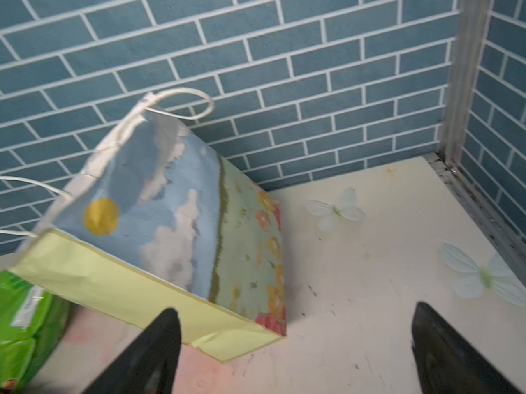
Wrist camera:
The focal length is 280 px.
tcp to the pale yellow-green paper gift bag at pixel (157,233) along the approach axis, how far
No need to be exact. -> around 0.14 m
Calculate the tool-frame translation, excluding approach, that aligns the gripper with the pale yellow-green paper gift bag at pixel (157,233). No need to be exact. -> 0.12 m left, 0.09 m down
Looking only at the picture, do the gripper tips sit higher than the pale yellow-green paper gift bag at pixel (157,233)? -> no
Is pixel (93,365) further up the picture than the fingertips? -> no
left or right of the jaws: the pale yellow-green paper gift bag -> left
